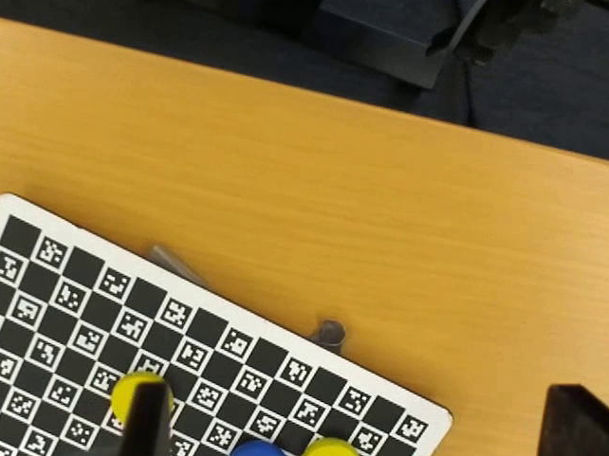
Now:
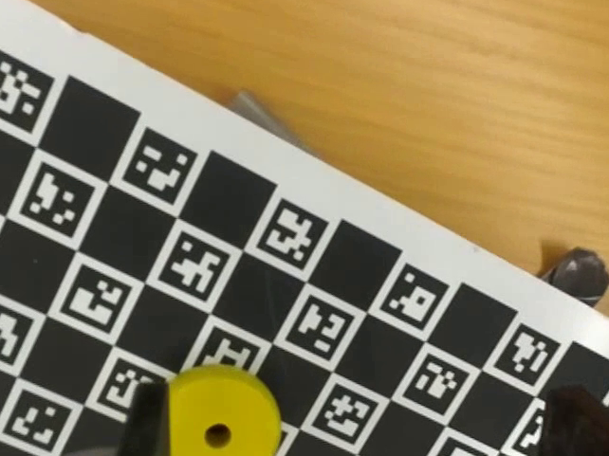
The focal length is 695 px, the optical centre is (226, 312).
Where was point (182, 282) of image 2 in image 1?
[126, 333]
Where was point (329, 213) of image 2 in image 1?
[193, 304]
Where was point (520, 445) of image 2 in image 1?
[297, 416]
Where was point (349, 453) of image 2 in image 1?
[210, 416]
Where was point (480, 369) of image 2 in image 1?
[273, 378]
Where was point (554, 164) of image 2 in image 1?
[320, 275]
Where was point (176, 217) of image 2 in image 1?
[122, 305]
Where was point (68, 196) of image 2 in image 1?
[75, 295]
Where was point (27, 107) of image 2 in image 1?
[56, 258]
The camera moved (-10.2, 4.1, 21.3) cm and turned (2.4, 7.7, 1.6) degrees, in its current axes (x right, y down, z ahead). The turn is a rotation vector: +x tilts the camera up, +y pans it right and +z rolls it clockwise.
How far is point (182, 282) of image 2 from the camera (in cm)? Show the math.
In image 1: (126, 333)
Lens distortion: small
With the camera's turn undone = (126, 333) rotated by (-2.4, -7.7, -1.6) degrees = (29, 367)
Parallax in x = 29 - 182 = -153 px
Pixels from centre = 29 - 226 = -197 px
Depth = (focal length * move right - pixels from centre * move ahead) / parallax = (695 * (-10.2) - (-197) * 21.3) / (-153) = (-7089 - (-4196.1)) / (-153) = -2892.9 / (-153) = 18.9 cm
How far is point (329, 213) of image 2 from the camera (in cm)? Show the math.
In image 1: (193, 304)
Lens distortion: small
With the camera's turn undone = (193, 304) rotated by (-2.4, -7.7, -1.6) degrees = (98, 336)
Parallax in x = 98 - 329 = -231 px
Pixels from centre = 98 - 226 = -128 px
Depth = (focal length * move right - pixels from centre * move ahead) / parallax = (695 * (-10.2) - (-128) * 21.3) / (-231) = (-7089 - (-2726.4)) / (-231) = -4362.6 / (-231) = 18.9 cm
